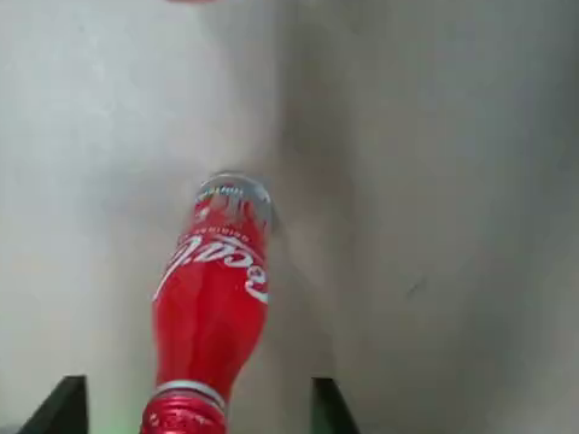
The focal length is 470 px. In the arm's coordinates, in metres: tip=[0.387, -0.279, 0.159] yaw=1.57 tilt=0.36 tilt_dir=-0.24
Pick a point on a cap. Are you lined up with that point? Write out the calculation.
Cap: pixel (182, 432)
Spot straight below the gripper: (201, 392)
Gap right in the image ≈ -0.004 m
Gap up in the image ≈ -0.003 m
Image right, in the arm's axes = (cos(yaw), sin(yaw)) = (cos(1.57), sin(1.57)) = (0.001, 1.000)
Image up, in the arm's axes = (-sin(yaw), cos(yaw)) = (-1.000, 0.001)
Move = gap right * image right + gap up * image up = -0.004 * (0.001, 1.000) + (-0.003) * (-1.000, 0.001) = (0.003, -0.004) m
New position = tip + move = (0.387, -0.279) + (0.003, -0.004) = (0.390, -0.283) m
Distance to move = sqrt(0.003^2 + (-0.004)^2) = 0.005 m
Lined up (within 0.02 m)? 0.005 < 0.02, so yes
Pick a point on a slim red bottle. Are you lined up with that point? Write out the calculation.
Slim red bottle: pixel (209, 305)
Spot straight below the gripper: (201, 392)
Gap right in the image ≈ -0.002 m
Gap up in the image ≈ 0.006 m
Image right, in the arm's axes = (cos(yaw), sin(yaw)) = (cos(1.57), sin(1.57)) = (0.001, 1.000)
Image up, in the arm's axes = (-sin(yaw), cos(yaw)) = (-1.000, 0.001)
Move = gap right * image right + gap up * image up = -0.002 * (0.001, 1.000) + 0.006 * (-1.000, 0.001) = (-0.006, -0.002) m
New position = tip + move = (0.387, -0.279) + (-0.006, -0.002) = (0.381, -0.281) m
Distance to move = sqrt((-0.006)^2 + (-0.002)^2) = 0.006 m
Lined up (within 0.02 m)? 0.006 < 0.02, so yes
